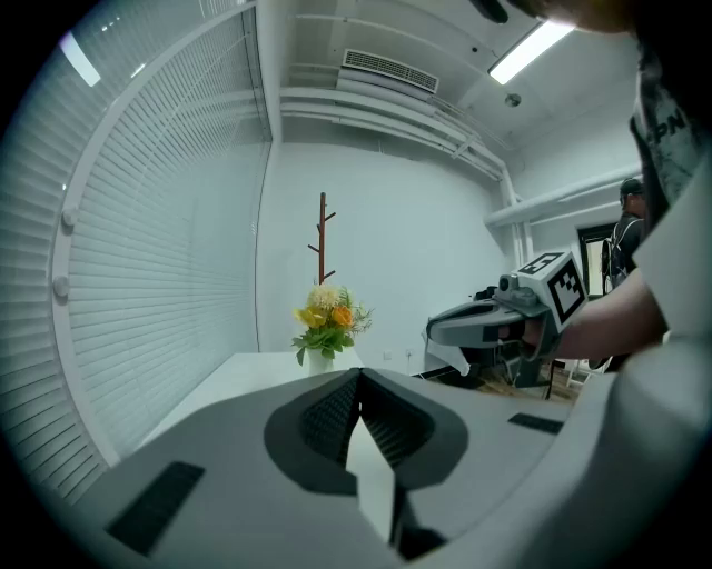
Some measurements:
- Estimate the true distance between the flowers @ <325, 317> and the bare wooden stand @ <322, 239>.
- That's roughly 863 millimetres.
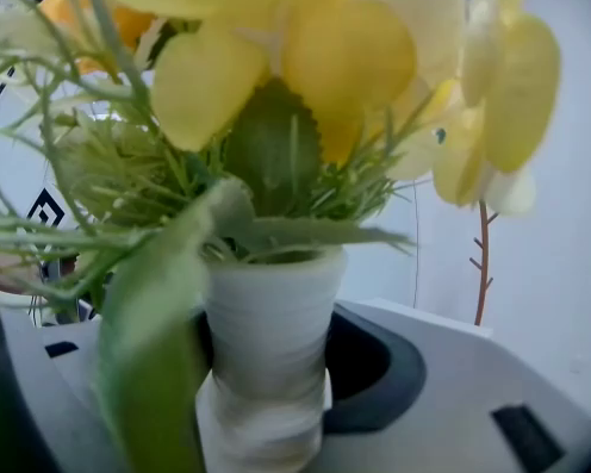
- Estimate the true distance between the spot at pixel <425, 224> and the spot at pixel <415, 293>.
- That's roughly 492 millimetres.
